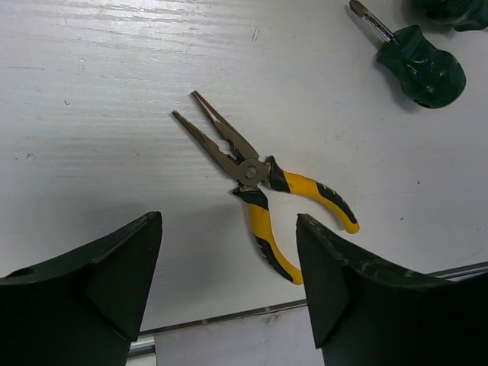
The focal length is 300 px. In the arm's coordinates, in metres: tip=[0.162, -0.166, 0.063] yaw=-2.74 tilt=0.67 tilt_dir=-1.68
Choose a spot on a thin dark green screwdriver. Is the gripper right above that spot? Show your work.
Thin dark green screwdriver: pixel (431, 76)
Where the gripper would land: (202, 188)
Gap right in the picture ~ 0.146 m
Gap up in the picture ~ 0.070 m
Picture right, in the arm's axes = (cos(yaw), sin(yaw)) = (cos(-2.74), sin(-2.74)) = (-0.920, -0.391)
Picture up, in the arm's axes = (-sin(yaw), cos(yaw)) = (0.391, -0.920)
Move = gap right * picture right + gap up * picture up = 0.146 * (-0.920, -0.391) + 0.070 * (0.391, -0.920) = (-0.107, -0.121) m
Target = tip + move = (0.162, -0.166) + (-0.107, -0.121) = (0.055, -0.287) m
Length of the move = sqrt((-0.107)**2 + (-0.121)**2) = 0.162 m
Lined up (within 0.02 m)? 0.162 >= 0.02, so no
